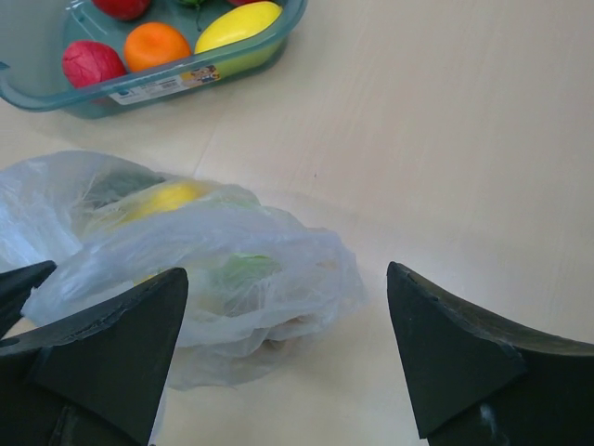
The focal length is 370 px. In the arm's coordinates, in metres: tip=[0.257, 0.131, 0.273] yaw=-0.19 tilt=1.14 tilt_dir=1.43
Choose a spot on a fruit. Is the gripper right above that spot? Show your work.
Fruit: pixel (155, 44)
Spot straight below the gripper: (322, 304)
Error right in the image ≈ -0.173 m
Error up in the image ≈ 0.284 m
Image right, in the arm's axes = (cos(yaw), sin(yaw)) = (cos(-0.19), sin(-0.19)) = (0.982, -0.189)
Image up, in the arm's axes = (-sin(yaw), cos(yaw)) = (0.189, 0.982)
Move = error right × image right + error up × image up = -0.173 × (0.982, -0.189) + 0.284 × (0.189, 0.982) = (-0.116, 0.312) m
Goal = tip + move = (0.257, 0.131) + (-0.116, 0.312) = (0.141, 0.443) m
Length of the move = √((-0.116)² + 0.312²) = 0.333 m
Lined up (within 0.02 m)? 0.333 ≥ 0.02, so no
